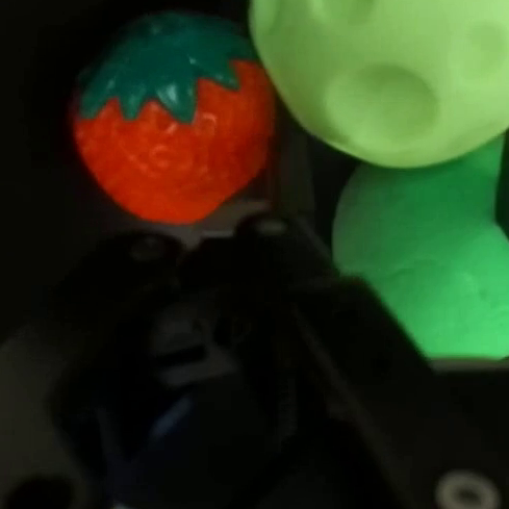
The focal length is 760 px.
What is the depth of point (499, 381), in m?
0.092
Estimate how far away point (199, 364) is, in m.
0.116
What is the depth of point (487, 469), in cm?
7.0
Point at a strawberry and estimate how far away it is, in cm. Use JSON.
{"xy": [175, 117], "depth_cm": 14.9}
